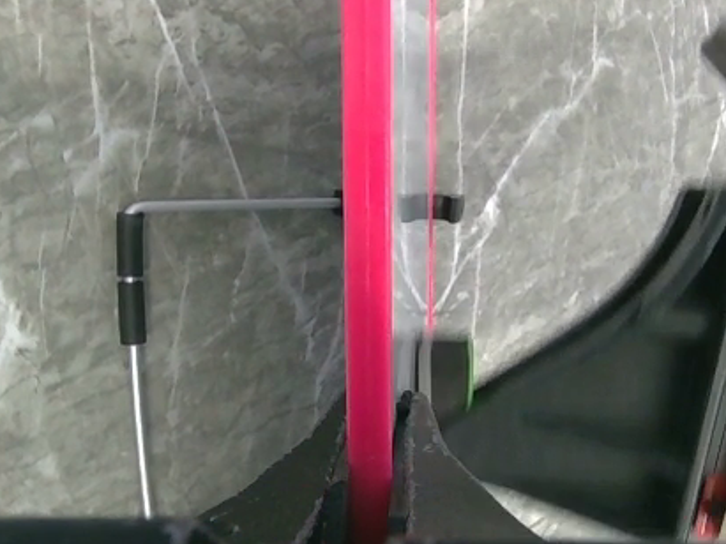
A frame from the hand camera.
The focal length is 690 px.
<question>I need to know which of point (288,281) and the point at (129,272) is farther from the camera. Return JSON.</question>
<answer>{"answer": "point (288,281)"}</answer>
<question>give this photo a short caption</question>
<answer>pinkish-red strip over a grey marbled surface</answer>
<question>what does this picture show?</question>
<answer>a bright pinkish-red strip runs down the middle of the view over a grey marbled surface, with a bent metal rod with black sleeves on the left and dark gripper parts at the bottom.</answer>
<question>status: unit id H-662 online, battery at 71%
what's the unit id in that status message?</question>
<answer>the unit id is H-662.</answer>
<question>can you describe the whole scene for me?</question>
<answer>the view looks onto a grey surface with white marble-like veins, with a bright pinkish-red strip running from the top down between dark gripper fingers. on the left is a thin silver rod with a bend and black sleeves. on the right there's a large, blurry black object with a curved edge, and a bit of red near the lower corner.</answer>
